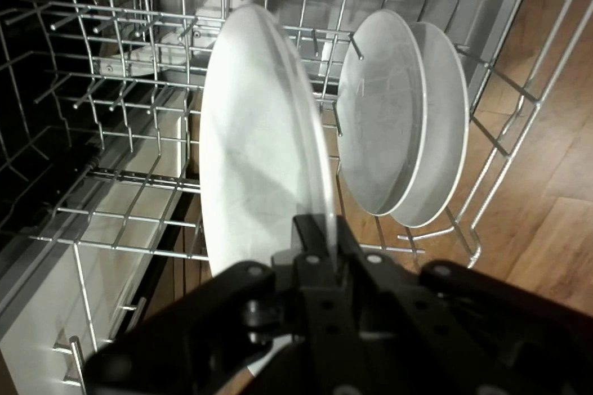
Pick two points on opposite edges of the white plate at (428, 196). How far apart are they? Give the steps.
True size: about 16.6 cm
Edge pixels: (425, 224), (444, 33)
Apparent size = sqrt((444 - 425)^2 + (224 - 33)^2) = 192 px
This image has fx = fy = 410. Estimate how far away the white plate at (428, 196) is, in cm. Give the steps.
Depth = focal length * true size / apparent size = 410 * 16.6 / 192 = 35.4 cm
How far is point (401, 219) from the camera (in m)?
0.413
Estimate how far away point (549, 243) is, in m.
1.364
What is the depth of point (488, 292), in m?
0.109
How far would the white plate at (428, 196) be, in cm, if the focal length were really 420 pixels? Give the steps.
Depth = focal length * true size / apparent size = 420 * 16.6 / 192 = 36.3 cm
